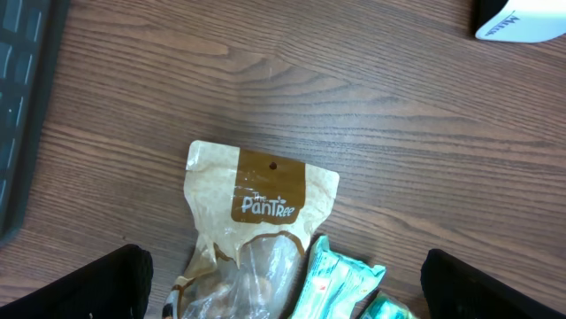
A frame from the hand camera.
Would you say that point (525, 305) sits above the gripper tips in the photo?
no
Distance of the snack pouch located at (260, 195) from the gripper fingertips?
roughly 15.8cm
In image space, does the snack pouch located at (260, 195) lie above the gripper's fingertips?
yes
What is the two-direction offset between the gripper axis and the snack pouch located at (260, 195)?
left: 2.0cm / down: 6.6cm
